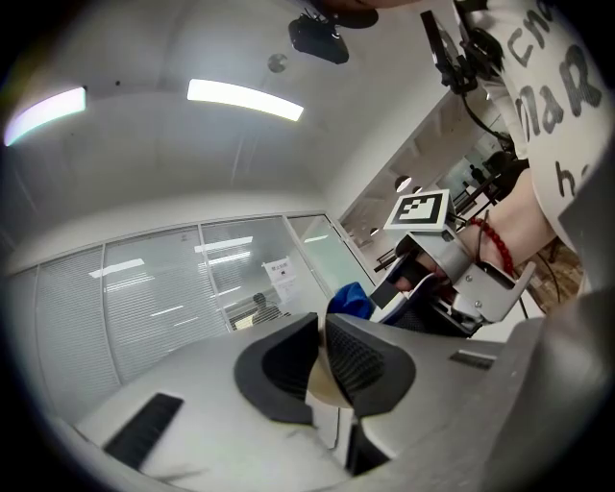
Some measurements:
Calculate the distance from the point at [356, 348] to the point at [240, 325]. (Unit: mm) 1330
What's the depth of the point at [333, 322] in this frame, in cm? 9.1
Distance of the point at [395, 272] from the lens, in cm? 13.9
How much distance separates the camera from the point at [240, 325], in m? 1.067
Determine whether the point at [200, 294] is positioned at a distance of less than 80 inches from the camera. yes
